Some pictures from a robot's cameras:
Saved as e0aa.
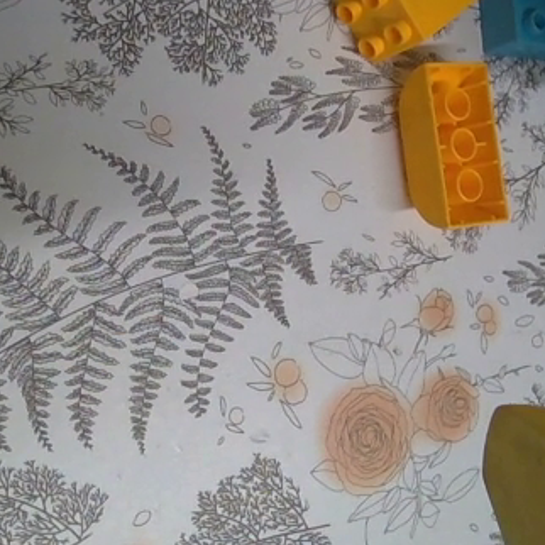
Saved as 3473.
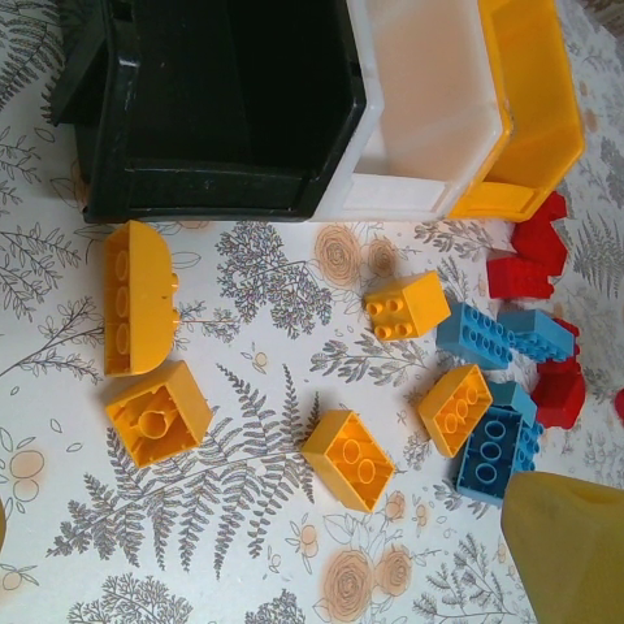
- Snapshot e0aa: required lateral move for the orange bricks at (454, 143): right
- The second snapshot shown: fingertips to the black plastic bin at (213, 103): 23.6 centimetres
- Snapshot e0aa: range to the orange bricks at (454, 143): 26.3 centimetres
